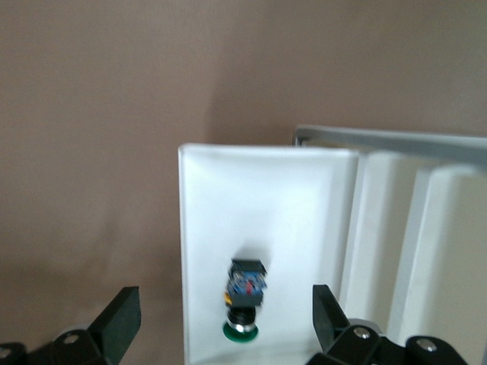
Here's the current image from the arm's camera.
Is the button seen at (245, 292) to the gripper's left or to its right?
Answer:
The button seen at (245, 292) is positioned to the gripper's right.
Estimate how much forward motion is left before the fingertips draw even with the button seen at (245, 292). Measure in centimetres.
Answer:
Counting only the direction the gripper points, the button seen at (245, 292) is ahead of the jaw tips by 12cm.
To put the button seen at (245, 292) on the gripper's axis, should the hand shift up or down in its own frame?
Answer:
To aim directly at the button seen at (245, 292), the end effector must shift, in its own frame, down.
